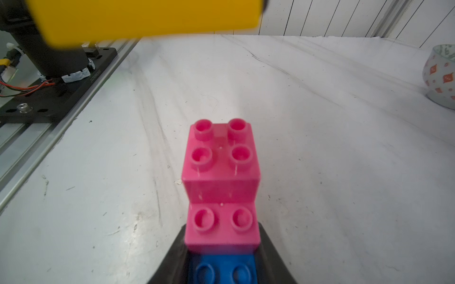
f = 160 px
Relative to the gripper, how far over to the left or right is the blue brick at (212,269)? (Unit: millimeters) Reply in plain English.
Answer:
Should be 4 mm to the left.
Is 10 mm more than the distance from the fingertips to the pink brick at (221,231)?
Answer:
no
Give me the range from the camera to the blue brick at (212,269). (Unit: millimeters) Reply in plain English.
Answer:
I'd say 72 mm.
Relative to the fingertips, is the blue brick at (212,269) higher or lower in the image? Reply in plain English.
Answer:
The blue brick at (212,269) is lower in the image.
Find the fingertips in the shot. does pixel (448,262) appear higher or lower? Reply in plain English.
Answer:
In the shot, pixel (448,262) appears lower than the fingertips.
